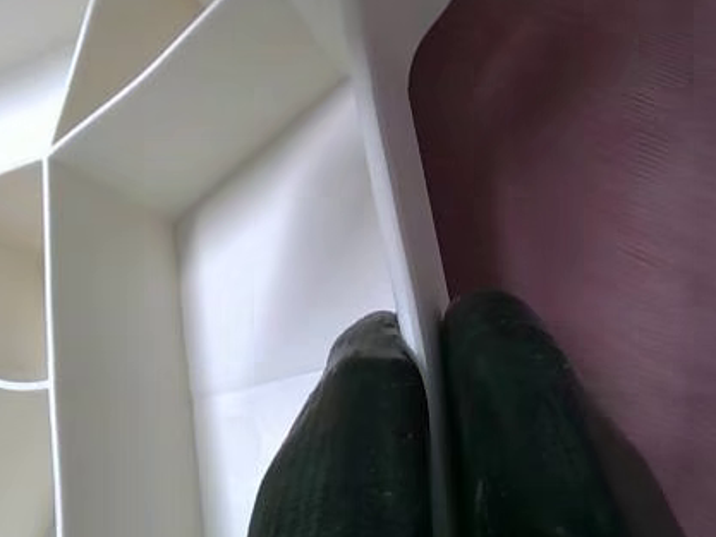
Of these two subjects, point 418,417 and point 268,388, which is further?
point 268,388

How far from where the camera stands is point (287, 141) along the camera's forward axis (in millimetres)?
150

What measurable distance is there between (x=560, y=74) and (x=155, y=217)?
0.293 feet

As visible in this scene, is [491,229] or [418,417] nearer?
[418,417]

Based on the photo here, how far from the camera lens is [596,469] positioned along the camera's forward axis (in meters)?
0.059

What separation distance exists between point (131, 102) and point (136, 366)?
50mm

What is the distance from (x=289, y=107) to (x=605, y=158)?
0.062 metres

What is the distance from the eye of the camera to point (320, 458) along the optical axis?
6.4 centimetres

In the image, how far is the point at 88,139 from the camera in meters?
0.134

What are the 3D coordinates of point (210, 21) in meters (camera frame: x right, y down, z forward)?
(-0.024, -0.041, 0.117)

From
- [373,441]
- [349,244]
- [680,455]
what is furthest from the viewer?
[349,244]

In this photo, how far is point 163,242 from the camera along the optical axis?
0.155 metres

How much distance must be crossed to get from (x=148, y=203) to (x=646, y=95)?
0.102 metres

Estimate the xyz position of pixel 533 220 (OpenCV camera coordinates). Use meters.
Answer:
(0.031, -0.009, 0.124)

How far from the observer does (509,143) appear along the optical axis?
0.130 meters

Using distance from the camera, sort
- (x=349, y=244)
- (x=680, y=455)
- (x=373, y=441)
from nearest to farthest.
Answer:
1. (x=373, y=441)
2. (x=680, y=455)
3. (x=349, y=244)

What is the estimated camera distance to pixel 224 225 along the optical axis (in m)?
0.154

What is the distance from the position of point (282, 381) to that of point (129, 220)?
48 mm

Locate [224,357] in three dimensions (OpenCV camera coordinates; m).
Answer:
(-0.028, 0.018, 0.146)

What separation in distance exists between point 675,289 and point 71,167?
11.3 cm

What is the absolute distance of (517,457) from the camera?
0.202ft

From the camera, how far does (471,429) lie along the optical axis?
0.067m

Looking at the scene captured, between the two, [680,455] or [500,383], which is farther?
[680,455]
